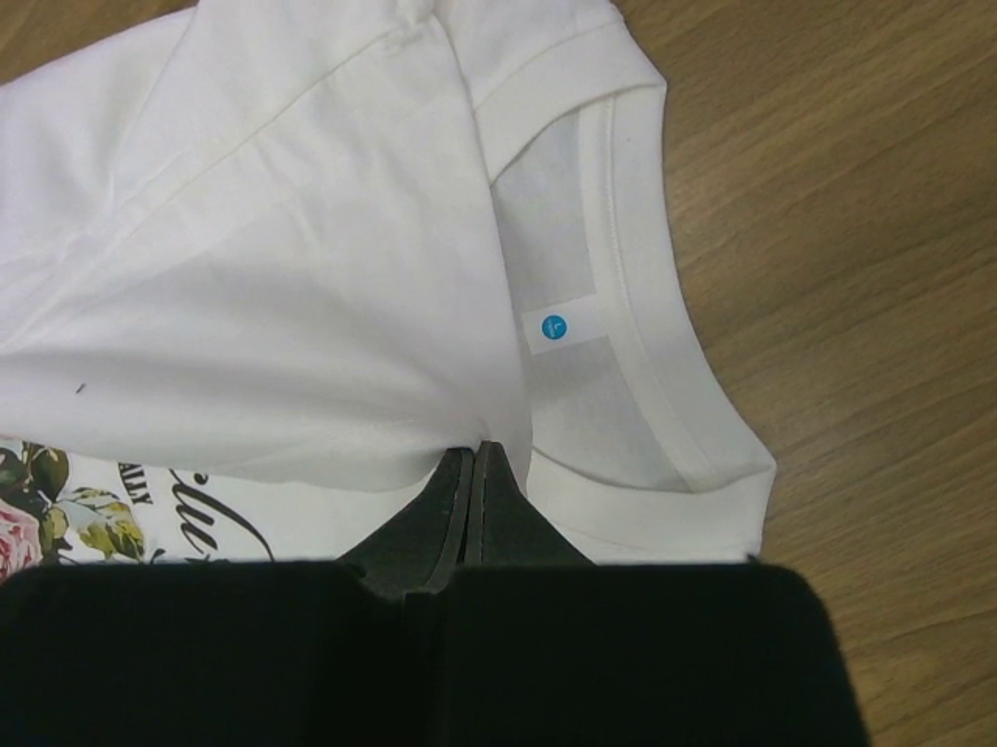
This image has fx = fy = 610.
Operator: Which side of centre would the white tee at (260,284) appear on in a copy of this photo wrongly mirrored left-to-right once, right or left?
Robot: right
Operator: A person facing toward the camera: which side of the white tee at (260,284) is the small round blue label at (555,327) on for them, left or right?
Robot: left
